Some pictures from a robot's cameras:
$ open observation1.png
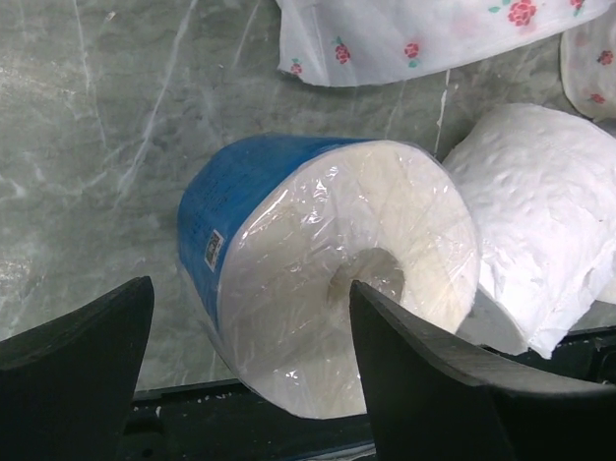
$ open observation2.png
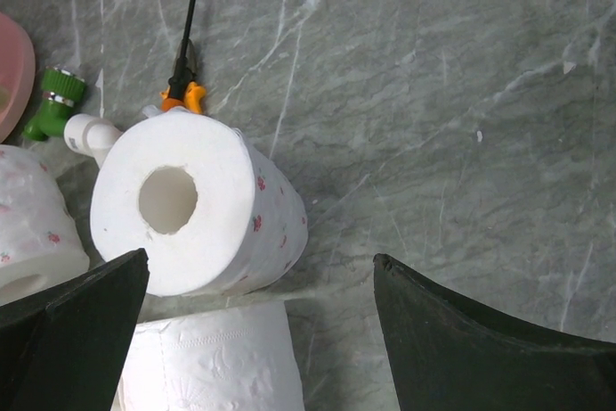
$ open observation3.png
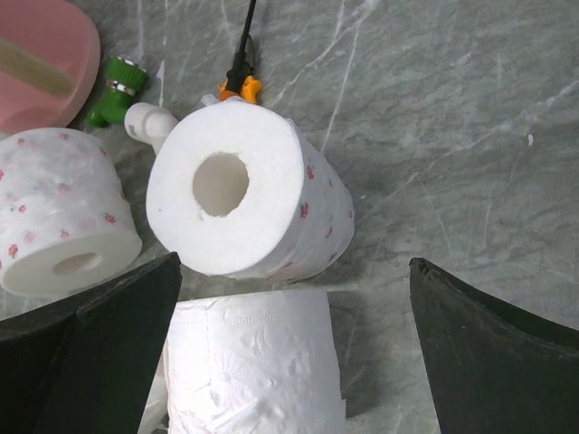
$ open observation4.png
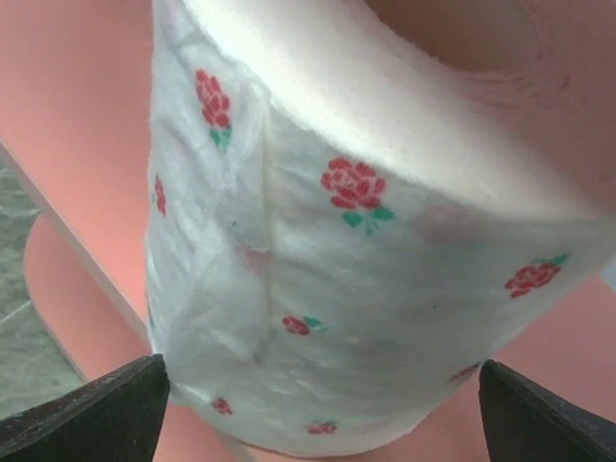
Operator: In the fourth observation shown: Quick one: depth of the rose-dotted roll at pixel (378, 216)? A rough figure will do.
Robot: It's 0.08 meters away.
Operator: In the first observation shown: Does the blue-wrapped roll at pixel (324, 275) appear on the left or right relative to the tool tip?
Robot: Pretty sure it's right.
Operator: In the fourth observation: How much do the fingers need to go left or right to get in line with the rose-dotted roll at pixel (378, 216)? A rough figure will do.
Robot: Best guess: 0.01 meters to the right.
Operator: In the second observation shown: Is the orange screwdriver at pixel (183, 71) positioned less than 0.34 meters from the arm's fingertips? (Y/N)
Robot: Y
